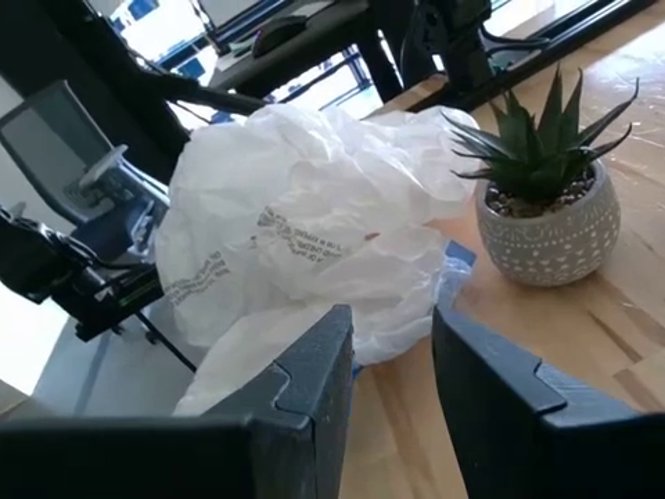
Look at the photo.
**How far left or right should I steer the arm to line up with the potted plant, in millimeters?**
right: 110 mm

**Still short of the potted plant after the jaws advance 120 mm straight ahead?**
yep

